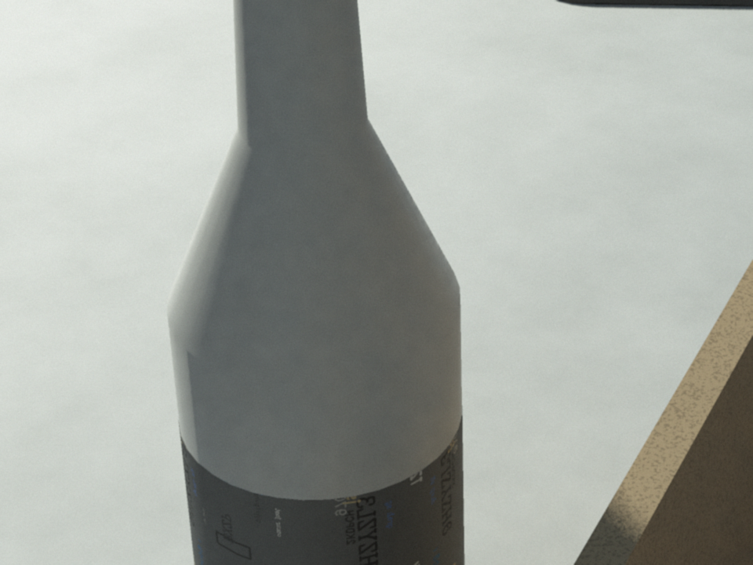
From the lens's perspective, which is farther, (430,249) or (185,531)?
(185,531)

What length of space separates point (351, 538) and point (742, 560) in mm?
130

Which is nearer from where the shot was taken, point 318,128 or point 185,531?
point 318,128

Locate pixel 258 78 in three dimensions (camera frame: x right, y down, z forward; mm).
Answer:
(-28, -48, 479)

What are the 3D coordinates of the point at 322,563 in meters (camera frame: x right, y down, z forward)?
(-0.014, 0.073, 0.527)

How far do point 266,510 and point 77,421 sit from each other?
289 mm

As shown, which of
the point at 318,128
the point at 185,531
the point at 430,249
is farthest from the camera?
the point at 185,531

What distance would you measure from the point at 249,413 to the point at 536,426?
29.4 cm

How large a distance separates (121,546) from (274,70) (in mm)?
303

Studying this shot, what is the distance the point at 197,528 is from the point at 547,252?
14.47 inches

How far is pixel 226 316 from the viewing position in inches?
19.68

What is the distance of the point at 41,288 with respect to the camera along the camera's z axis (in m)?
0.876

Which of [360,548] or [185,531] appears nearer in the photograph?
[360,548]

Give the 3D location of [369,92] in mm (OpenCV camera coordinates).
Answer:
(-3, -94, 1014)

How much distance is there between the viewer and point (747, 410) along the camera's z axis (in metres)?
0.549

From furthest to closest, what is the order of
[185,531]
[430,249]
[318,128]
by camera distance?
[185,531]
[430,249]
[318,128]

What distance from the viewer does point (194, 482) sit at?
0.538 meters

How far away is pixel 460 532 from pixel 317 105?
140mm

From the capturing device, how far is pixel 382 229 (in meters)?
0.497

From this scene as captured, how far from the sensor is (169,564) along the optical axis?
0.724m

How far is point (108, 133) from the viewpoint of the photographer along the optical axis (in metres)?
0.988

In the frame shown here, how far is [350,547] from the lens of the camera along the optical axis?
0.525 m

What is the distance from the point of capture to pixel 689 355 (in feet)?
2.686
